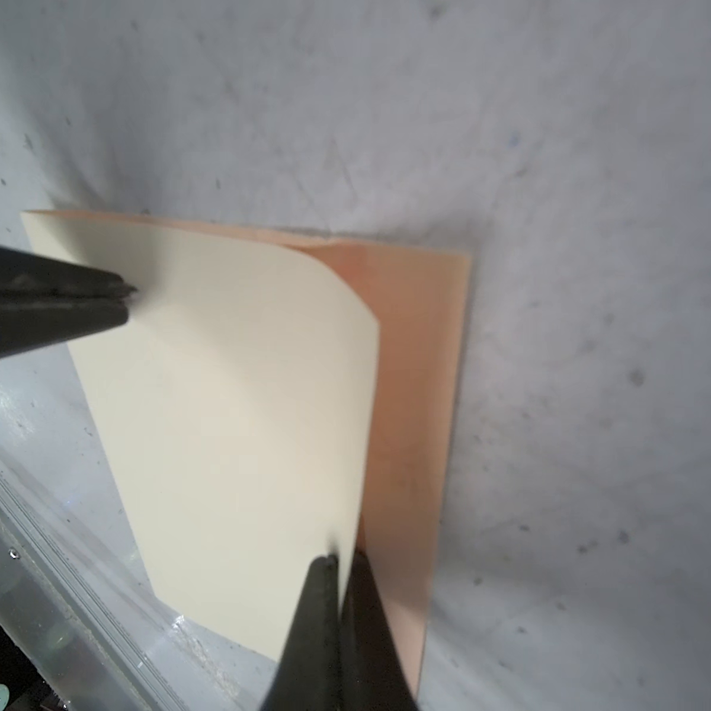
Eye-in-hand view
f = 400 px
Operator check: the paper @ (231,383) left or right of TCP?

Left

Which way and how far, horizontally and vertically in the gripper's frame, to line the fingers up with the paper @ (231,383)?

Left: 25 mm; up: 43 mm

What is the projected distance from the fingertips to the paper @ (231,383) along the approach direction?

Approx. 14 mm

